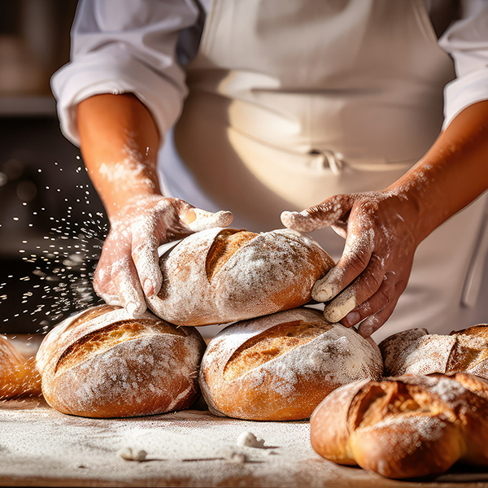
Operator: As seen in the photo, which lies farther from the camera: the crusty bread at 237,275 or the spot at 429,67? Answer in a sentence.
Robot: Of the crusty bread at 237,275 and the spot at 429,67, the one farther from the camera is the spot at 429,67.
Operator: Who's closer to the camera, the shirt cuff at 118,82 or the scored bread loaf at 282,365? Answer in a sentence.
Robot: Of the shirt cuff at 118,82 and the scored bread loaf at 282,365, the camera is closer to the scored bread loaf.
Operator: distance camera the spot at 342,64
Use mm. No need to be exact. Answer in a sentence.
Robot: The camera is separated from the spot at 342,64 by 1061 mm.
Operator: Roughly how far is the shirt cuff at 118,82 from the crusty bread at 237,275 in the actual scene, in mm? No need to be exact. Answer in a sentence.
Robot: A straight line from the shirt cuff at 118,82 to the crusty bread at 237,275 would be 406 mm long.
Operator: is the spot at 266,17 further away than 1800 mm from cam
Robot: Nope
